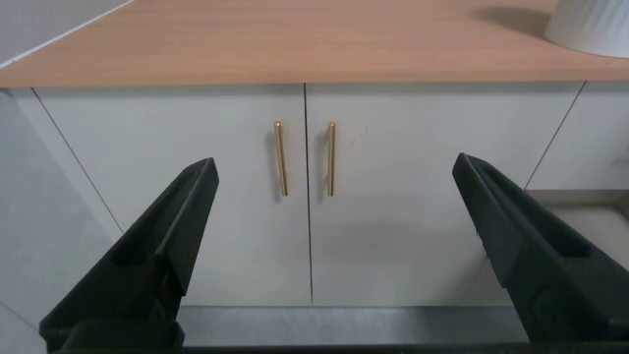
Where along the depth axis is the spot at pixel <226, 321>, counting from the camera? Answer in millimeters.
951
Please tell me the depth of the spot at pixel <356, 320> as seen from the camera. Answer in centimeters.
95.0
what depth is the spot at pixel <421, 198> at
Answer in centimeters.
58.8
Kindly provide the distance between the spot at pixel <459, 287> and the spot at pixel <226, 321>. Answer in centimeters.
66.0
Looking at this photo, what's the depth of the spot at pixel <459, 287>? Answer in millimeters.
816
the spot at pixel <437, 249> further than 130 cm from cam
no
